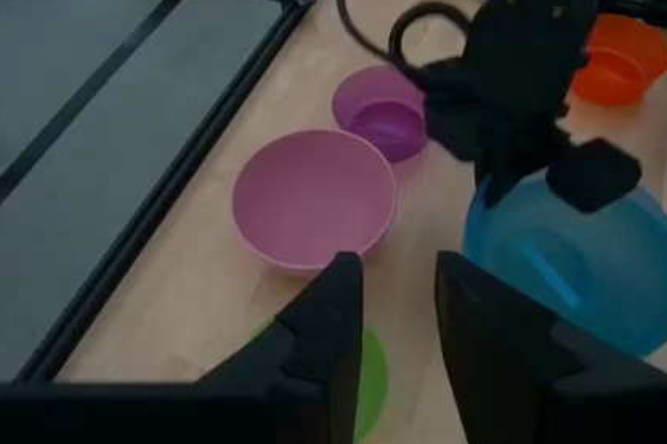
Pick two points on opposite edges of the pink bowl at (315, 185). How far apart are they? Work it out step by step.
Real span ≈ 14.7 cm
Edge pixels: (233, 200), (395, 200)
Span in pixels = 395 − 233 = 162 px
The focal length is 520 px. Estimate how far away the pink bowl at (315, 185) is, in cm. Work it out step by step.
Distance = focal length × real span ÷ span in pixels = 520 × 14.7 ÷ 162 = 47.2 cm
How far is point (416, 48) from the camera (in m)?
0.68
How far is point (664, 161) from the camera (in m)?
0.56
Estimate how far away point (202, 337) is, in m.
0.47
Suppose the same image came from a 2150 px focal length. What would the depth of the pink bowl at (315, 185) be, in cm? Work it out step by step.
Distance = focal length × real span ÷ span in pixels = 2150 × 14.7 ÷ 162 = 195.1 cm
